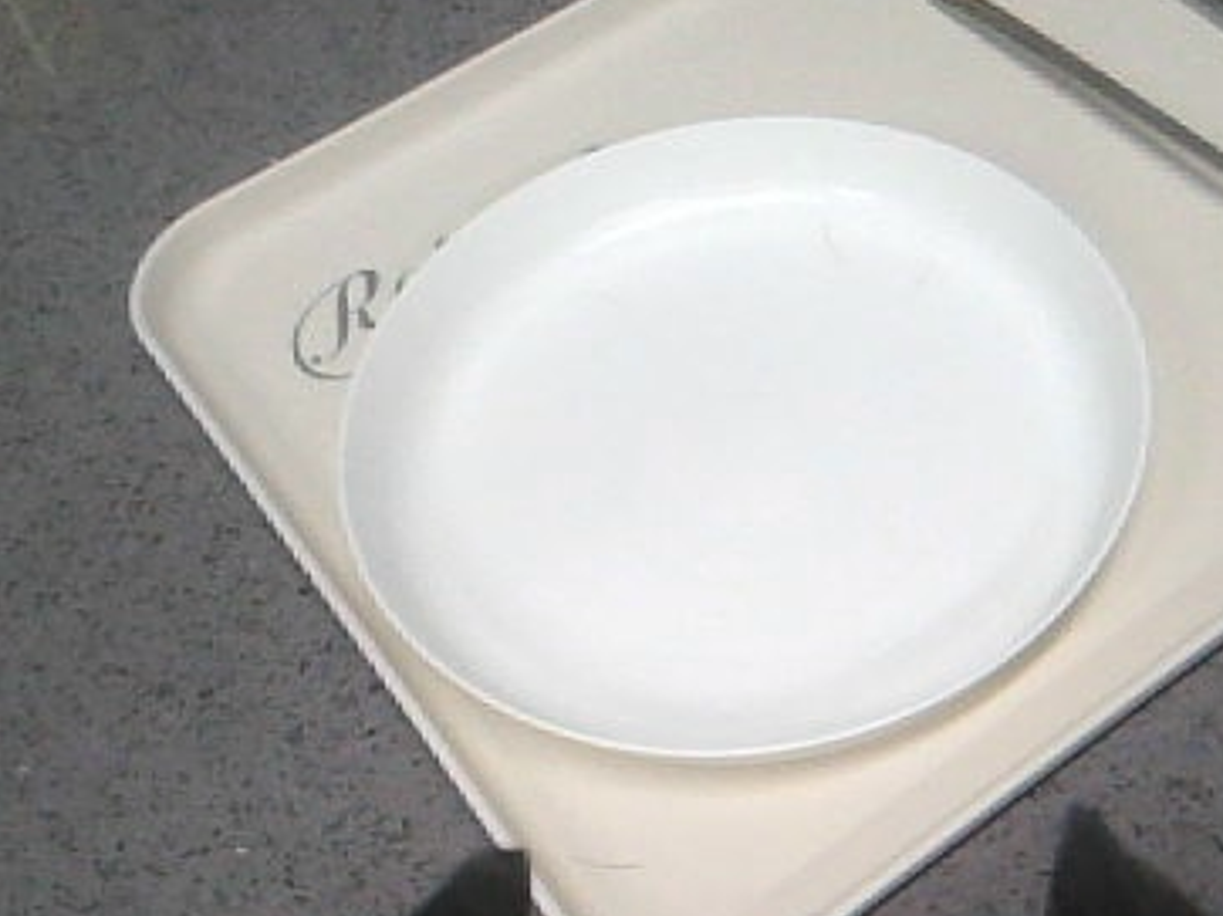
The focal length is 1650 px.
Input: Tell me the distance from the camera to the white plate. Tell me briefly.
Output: Maybe 15 inches.
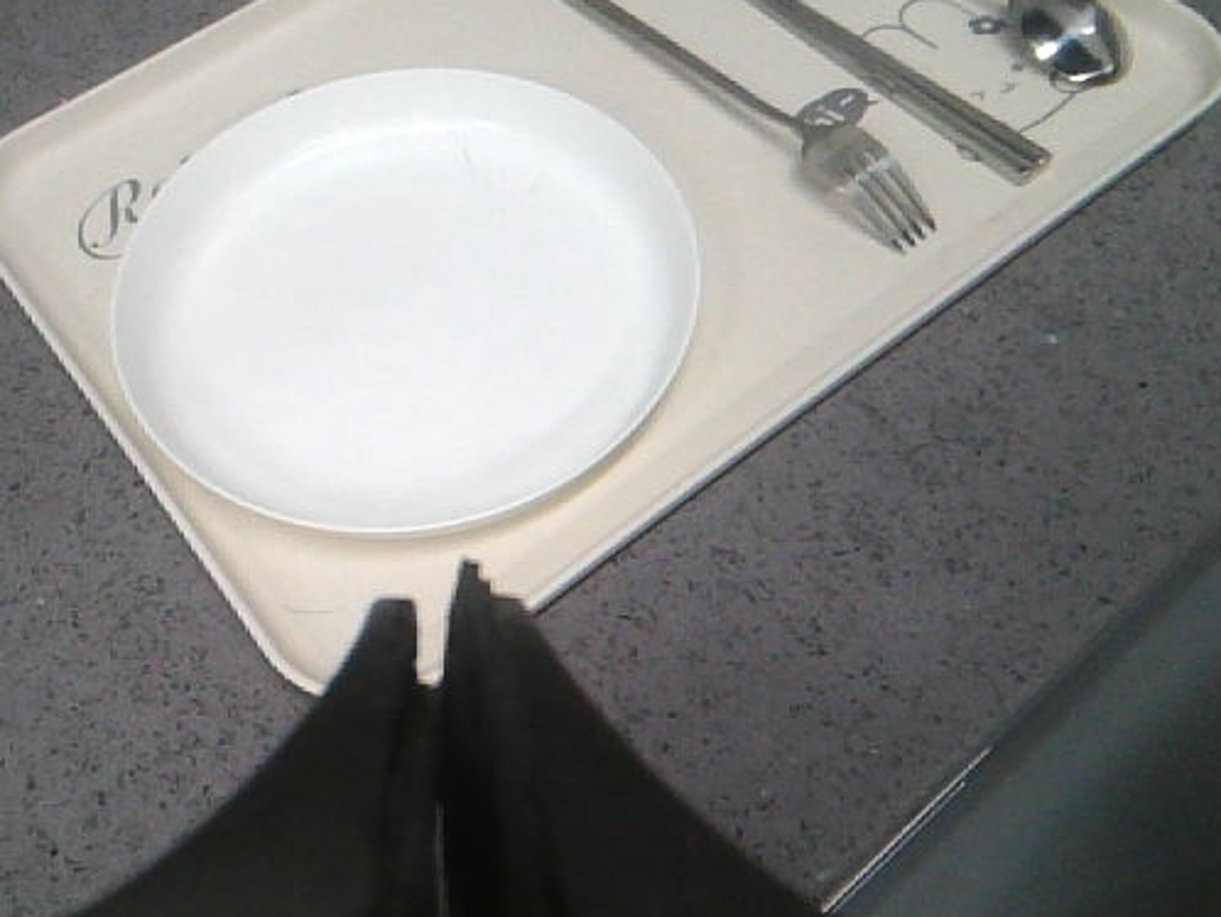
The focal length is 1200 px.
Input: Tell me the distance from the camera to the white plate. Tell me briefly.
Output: Maybe 15 inches.
